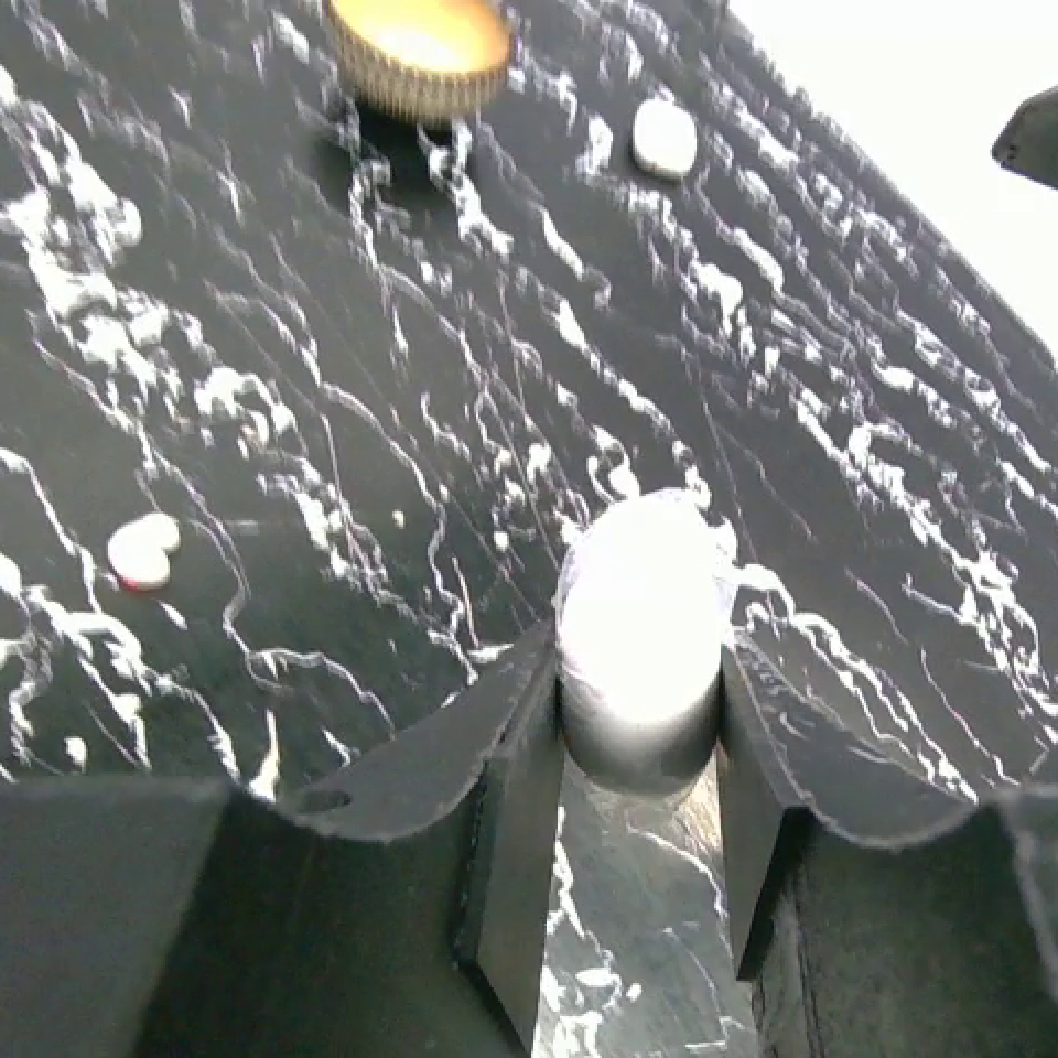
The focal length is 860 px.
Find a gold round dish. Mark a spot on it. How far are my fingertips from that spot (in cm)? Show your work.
Where the fingertips would meet: at (637, 648), depth ≈ 14.9 cm
Gold round dish: at (428, 60), depth ≈ 49.1 cm
Ahead = object depth - fingertip depth = 49.1 - 14.9 = 34.2 cm
Right of the fingertips ≈ -12.5 cm
Down from the fingertips ≈ -29.4 cm
Total distance = √(ahead² + right² + down²) = √(34.2² + (-12.5)² + (-29.4)²) = 46.8 cm
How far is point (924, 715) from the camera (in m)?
0.460
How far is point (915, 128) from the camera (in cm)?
76.3
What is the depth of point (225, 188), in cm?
45.5
